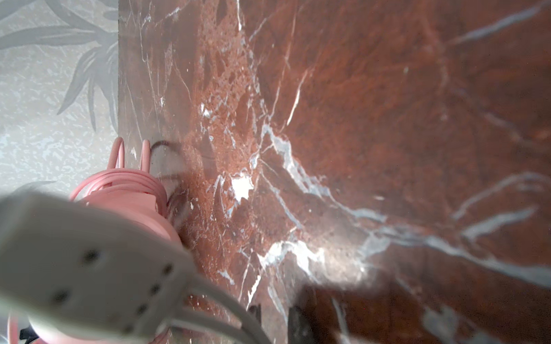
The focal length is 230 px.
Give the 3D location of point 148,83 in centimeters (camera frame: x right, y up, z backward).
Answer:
(-16.1, 10.4, -29.5)

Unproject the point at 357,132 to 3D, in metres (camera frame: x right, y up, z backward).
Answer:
(0.026, 0.011, -0.074)

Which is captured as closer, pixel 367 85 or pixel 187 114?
pixel 367 85

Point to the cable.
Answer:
(245, 338)

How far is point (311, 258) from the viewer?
8.8cm

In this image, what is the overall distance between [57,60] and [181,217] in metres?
0.544

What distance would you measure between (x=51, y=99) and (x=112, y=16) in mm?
218

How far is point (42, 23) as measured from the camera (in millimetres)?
467

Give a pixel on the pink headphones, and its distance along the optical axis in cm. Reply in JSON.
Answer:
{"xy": [130, 205], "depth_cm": 18.3}

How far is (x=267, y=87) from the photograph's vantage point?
0.357 ft

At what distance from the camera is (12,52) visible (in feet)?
1.502

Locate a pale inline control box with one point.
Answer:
(87, 261)

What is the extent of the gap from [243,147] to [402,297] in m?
0.092

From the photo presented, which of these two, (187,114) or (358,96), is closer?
(358,96)

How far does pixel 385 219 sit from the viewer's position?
0.067 meters

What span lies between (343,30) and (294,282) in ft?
0.293

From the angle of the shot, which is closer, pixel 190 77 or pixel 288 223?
pixel 288 223

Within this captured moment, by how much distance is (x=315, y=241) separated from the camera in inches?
3.40

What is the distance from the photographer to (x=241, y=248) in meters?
0.128

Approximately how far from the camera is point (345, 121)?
3.03 inches
